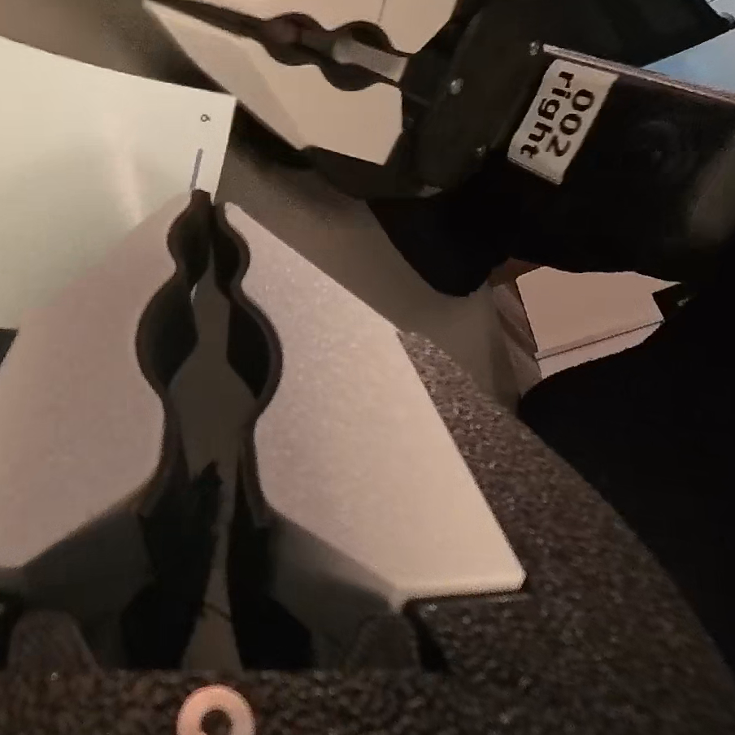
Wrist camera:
In this picture, how far from the camera is the spot at pixel (728, 384)? -> Depth: 37.5 centimeters.
Quick one: depth of the spot at pixel (39, 456)? -> The depth is 7.1 centimeters.
Could you check if the spot at pixel (263, 455) is closer to the camera than 4 centimeters? -> no
